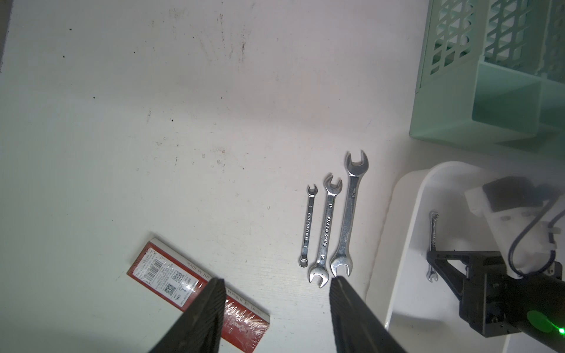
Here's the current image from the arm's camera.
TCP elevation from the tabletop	18.9 cm
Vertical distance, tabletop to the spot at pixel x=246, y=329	1.6 cm
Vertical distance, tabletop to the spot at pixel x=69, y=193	0.0 cm
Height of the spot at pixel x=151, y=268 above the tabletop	1.7 cm
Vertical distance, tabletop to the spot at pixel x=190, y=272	1.5 cm
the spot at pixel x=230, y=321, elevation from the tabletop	1.6 cm
